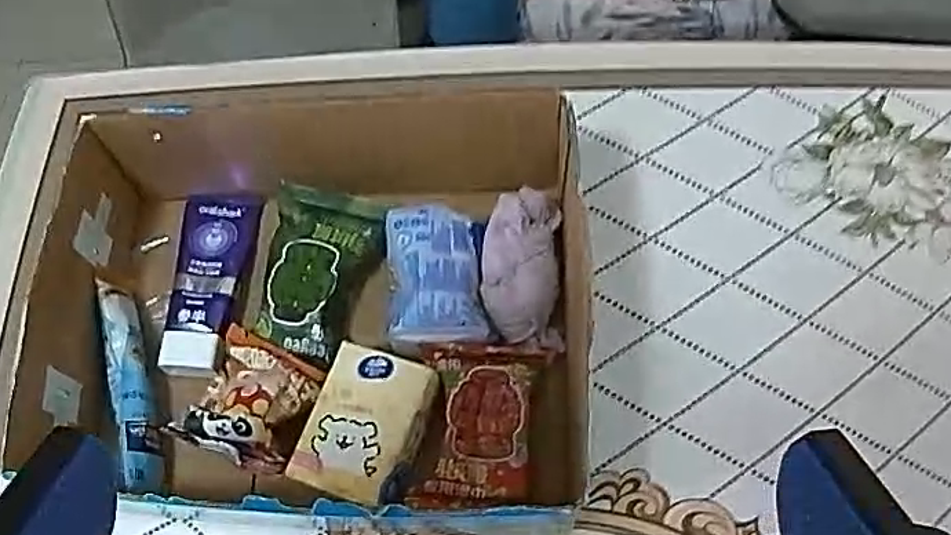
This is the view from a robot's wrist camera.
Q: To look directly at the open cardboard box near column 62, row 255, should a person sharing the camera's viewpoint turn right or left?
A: left
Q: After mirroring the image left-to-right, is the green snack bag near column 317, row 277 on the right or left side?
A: right
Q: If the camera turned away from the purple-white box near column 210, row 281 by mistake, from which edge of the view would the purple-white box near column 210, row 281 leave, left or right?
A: left
